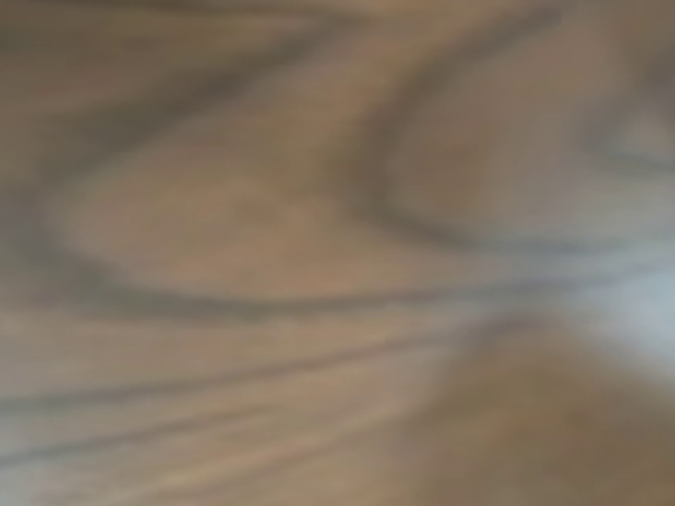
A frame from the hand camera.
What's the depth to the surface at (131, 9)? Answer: 197 mm
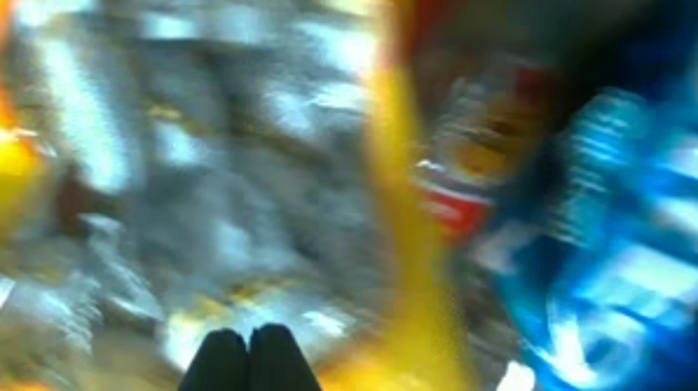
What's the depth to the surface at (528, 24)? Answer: 144 mm
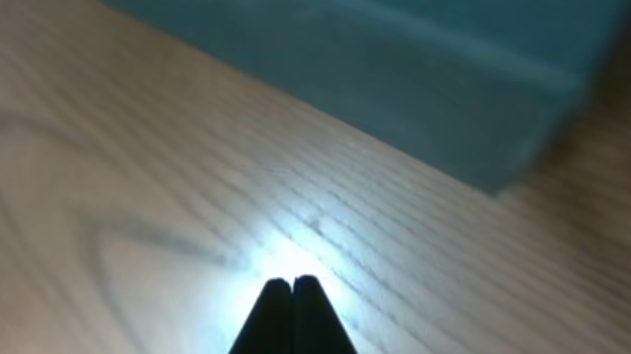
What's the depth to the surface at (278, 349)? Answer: 67 mm
